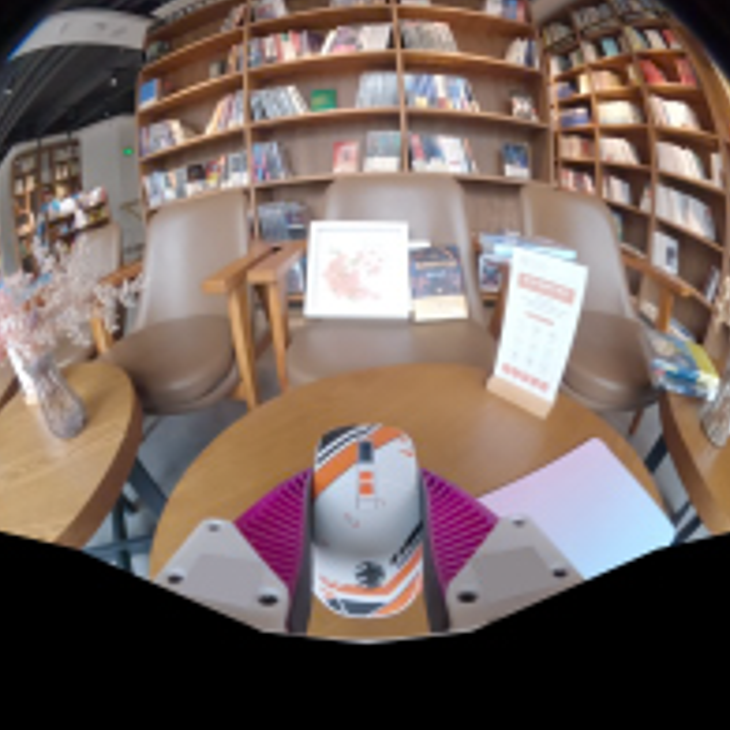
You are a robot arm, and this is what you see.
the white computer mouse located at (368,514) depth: 12 cm
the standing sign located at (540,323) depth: 37 cm
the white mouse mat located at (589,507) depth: 27 cm
